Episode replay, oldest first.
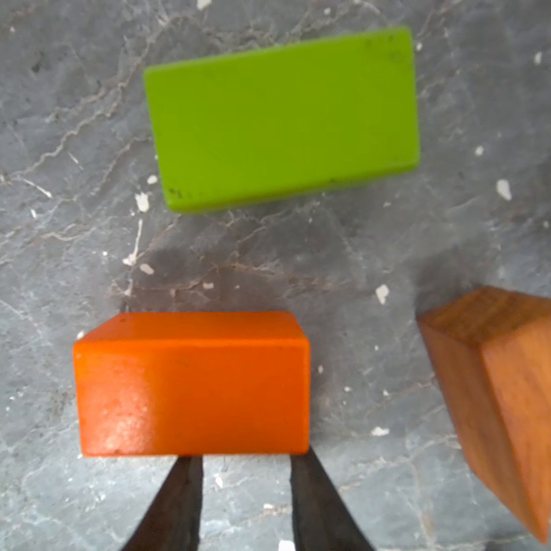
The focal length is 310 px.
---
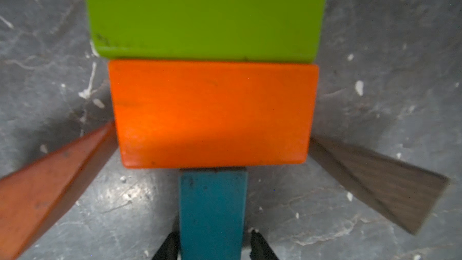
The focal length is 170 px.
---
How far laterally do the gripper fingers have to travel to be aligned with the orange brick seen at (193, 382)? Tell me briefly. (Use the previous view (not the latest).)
0.6 inches to the left, approximately.
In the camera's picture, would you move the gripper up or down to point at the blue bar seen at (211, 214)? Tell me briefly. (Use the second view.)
Shift up, then it points at the blue bar seen at (211, 214).
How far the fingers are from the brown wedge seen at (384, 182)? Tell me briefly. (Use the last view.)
About 3.1 inches straight-line.
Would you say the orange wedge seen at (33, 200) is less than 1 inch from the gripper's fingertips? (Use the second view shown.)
no
